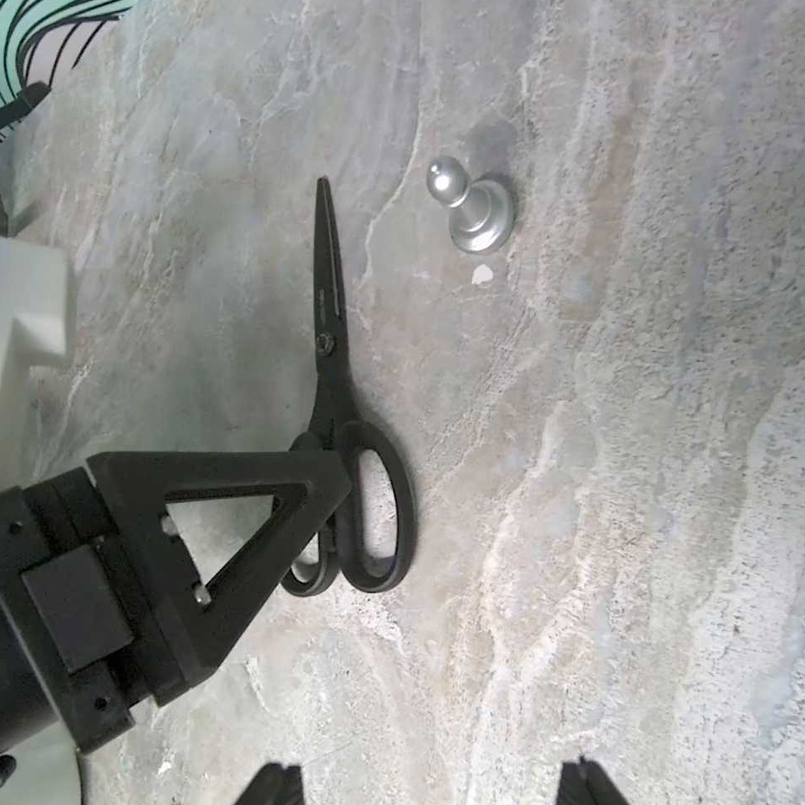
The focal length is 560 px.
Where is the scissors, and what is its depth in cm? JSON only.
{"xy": [334, 430], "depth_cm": 23.6}
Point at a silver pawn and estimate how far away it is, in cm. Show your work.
Position in the image: (480, 204)
Endpoints: (452, 158), (496, 247)
Span in the image = sqrt((496 - 452)^2 + (247 - 158)^2) = 99 px
Real span ≈ 3.6 cm
Distance = focal length * real span / span in the image = 560 * 3.6 / 99 = 20.4 cm
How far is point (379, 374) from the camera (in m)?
0.233
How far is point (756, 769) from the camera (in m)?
0.163
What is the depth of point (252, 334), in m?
0.272
